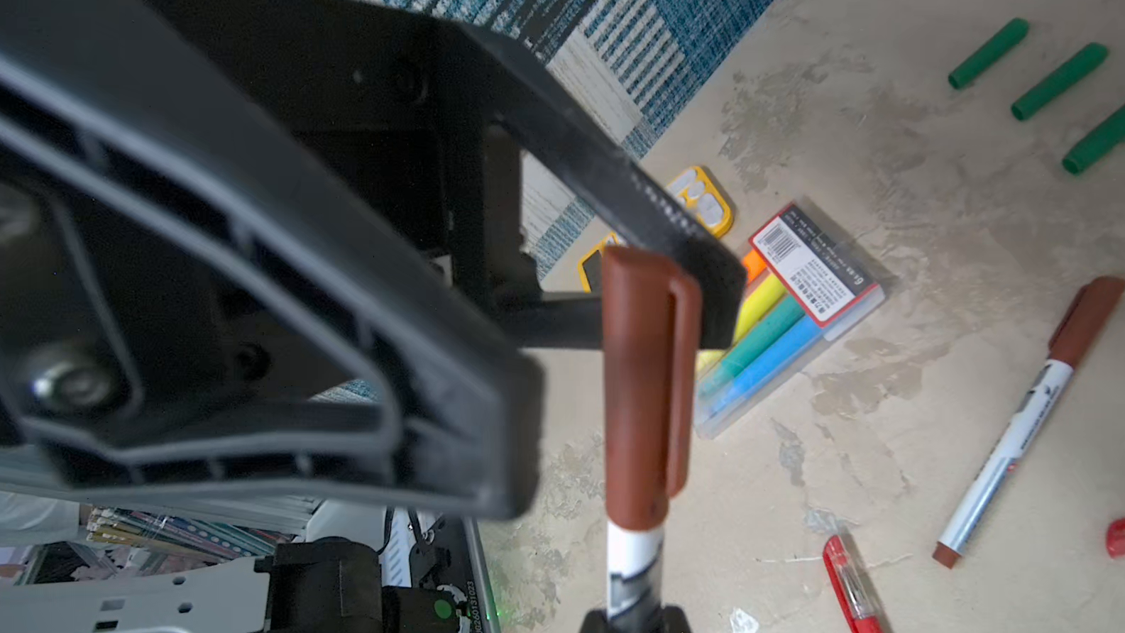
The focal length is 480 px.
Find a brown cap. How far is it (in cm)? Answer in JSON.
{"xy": [1098, 296], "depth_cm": 22.1}
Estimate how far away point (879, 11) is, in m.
0.370
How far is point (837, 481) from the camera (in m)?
0.266
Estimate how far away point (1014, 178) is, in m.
0.268
